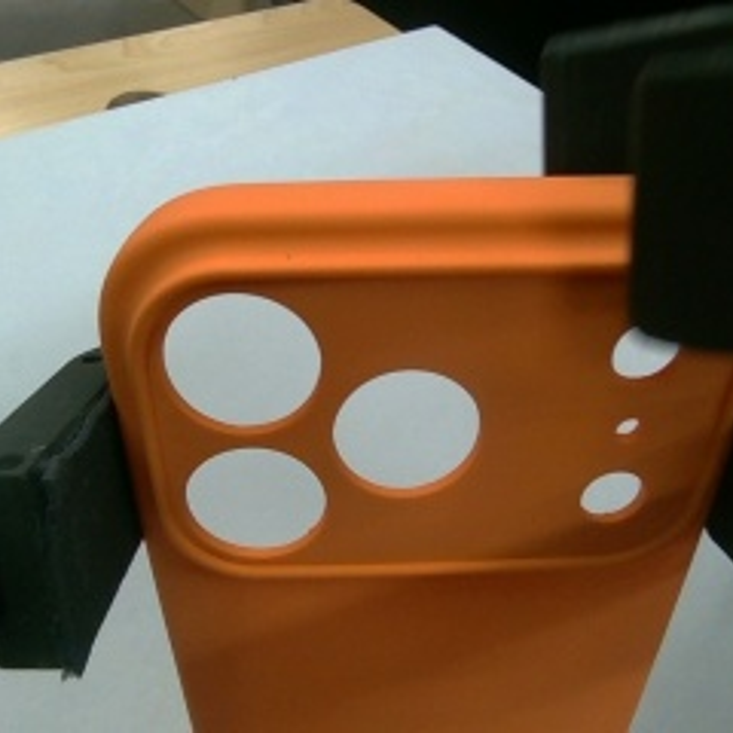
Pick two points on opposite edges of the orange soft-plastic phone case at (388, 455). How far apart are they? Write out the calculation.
True span ≈ 6.6 cm
Endpoints: (129, 455), (722, 455)
Span in pixels = 722 - 129 = 593 px
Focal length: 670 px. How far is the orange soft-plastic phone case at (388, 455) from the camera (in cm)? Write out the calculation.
Distance from the camera = focal length × true span / span in pixels = 670 × 6.6 / 593 = 7.5 cm
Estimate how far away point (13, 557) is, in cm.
6.3
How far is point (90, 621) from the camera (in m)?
0.071
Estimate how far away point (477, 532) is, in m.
0.076
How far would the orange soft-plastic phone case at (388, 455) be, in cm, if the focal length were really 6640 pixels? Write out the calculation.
Distance from the camera = focal length × true span / span in pixels = 6640 × 6.6 / 593 = 73.9 cm
